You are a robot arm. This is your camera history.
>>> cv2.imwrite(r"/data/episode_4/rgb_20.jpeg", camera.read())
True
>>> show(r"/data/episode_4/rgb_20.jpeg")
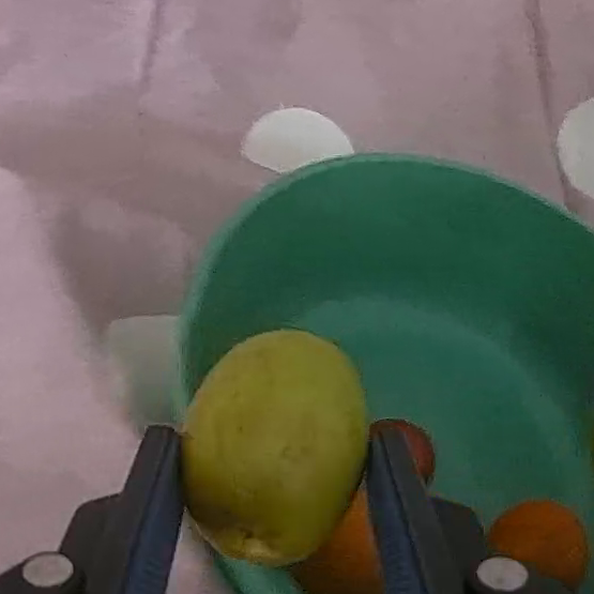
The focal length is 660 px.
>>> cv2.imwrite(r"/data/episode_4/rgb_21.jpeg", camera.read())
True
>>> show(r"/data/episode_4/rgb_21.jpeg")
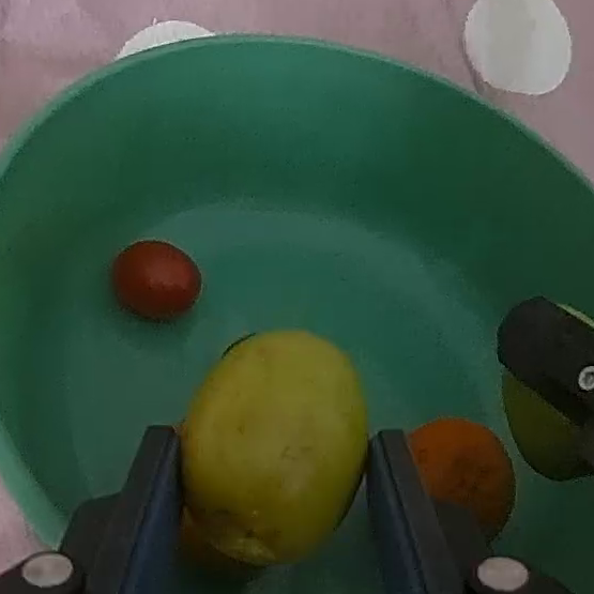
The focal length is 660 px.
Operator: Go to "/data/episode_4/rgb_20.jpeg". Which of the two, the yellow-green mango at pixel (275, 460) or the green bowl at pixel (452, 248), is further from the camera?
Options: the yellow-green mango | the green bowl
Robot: the green bowl
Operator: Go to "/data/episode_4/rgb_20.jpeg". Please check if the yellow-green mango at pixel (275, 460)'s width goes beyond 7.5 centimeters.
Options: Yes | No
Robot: No
